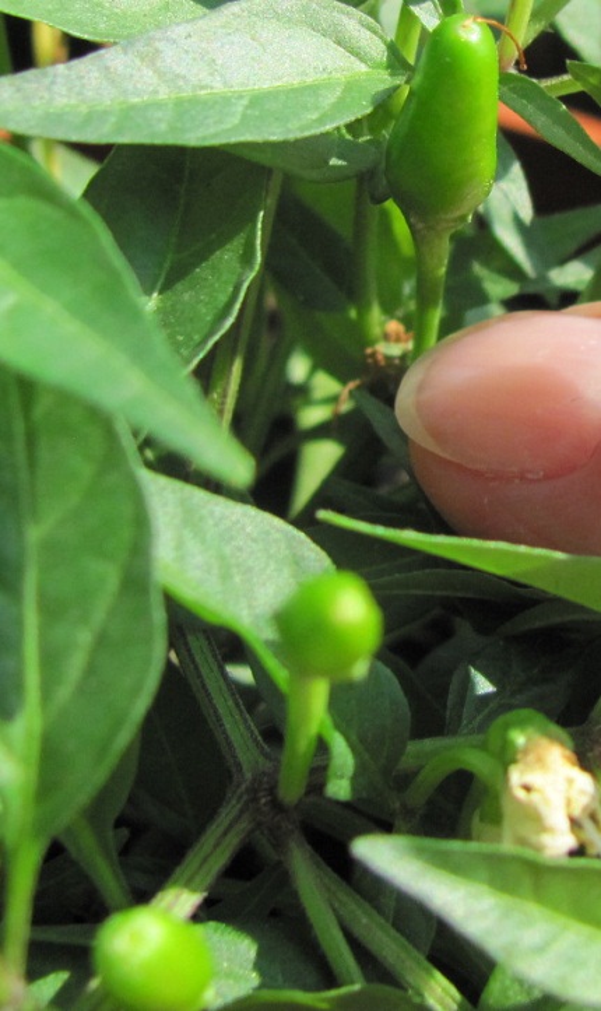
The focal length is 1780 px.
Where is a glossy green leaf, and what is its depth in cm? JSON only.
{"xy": [186, 234], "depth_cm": 16.5}
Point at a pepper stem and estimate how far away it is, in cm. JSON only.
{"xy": [429, 284], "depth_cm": 17.8}
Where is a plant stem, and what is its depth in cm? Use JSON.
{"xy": [242, 326], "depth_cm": 17.7}
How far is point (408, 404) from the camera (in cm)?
17.9
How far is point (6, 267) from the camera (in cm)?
12.6
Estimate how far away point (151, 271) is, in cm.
16.3
